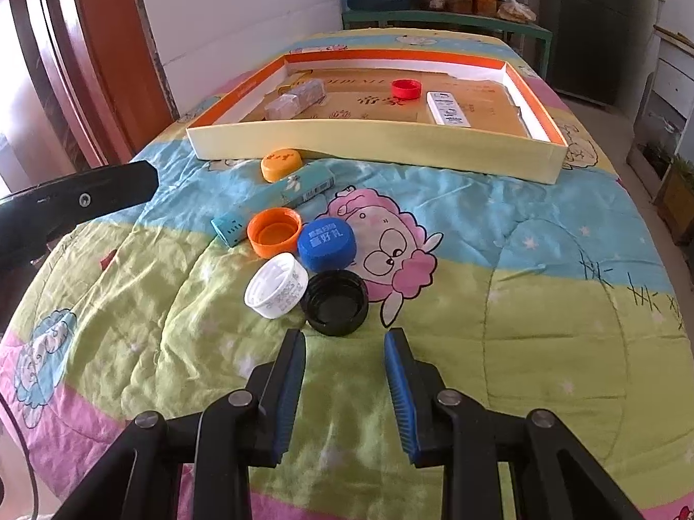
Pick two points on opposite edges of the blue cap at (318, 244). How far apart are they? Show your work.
True size ≈ 2.9 cm
Edge pixels: (297, 248), (354, 240)
Size in the image = √((354 − 297)² + (248 − 240)²) = 58 px
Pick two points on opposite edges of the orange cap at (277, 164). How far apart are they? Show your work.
True size ≈ 2.9 cm
Edge pixels: (262, 172), (299, 154)
Size in the image = √((299 − 262)² + (172 − 154)²) = 41 px
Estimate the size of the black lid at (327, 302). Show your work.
True size ≈ 3.0 cm
Edge pixels: (300, 302), (368, 302)
Size in the image = 368 − 300 = 68 px
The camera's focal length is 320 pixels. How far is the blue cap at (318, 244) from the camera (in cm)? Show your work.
Distance = focal length × true size / size in the image = 320 × 2.9 / 58 = 16.0 cm
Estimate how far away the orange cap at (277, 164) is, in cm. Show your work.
Distance = focal length × true size / size in the image = 320 × 2.9 / 41 = 22.6 cm
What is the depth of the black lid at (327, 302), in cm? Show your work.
Distance = focal length × true size / size in the image = 320 × 3.0 / 68 = 14.1 cm
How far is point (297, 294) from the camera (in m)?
0.133
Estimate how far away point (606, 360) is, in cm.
10.8
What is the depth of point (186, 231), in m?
0.192
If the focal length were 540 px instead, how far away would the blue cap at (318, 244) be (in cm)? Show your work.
Distance = focal length × true size / size in the image = 540 × 2.9 / 58 = 27.0 cm
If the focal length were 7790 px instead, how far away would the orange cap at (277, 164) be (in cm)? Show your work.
Distance = focal length × true size / size in the image = 7790 × 2.9 / 41 = 551.0 cm
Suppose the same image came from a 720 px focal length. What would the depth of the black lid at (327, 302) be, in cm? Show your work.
Distance = focal length × true size / size in the image = 720 × 3.0 / 68 = 31.8 cm
